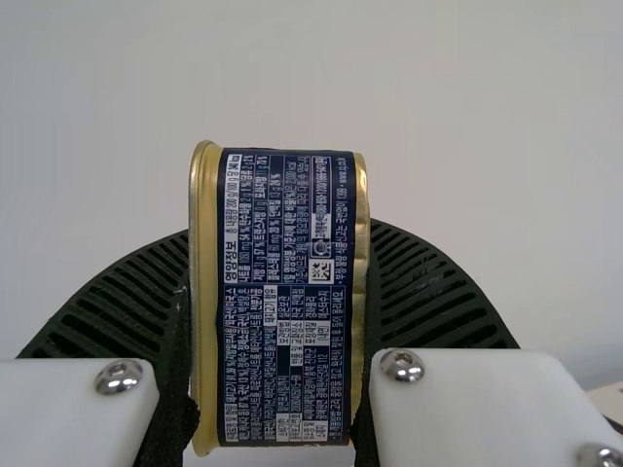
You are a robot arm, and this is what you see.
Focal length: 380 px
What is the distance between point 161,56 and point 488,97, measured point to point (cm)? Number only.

36.0

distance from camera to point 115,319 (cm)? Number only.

8.5

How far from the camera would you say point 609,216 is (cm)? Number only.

51.2

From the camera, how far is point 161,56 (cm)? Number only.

35.6

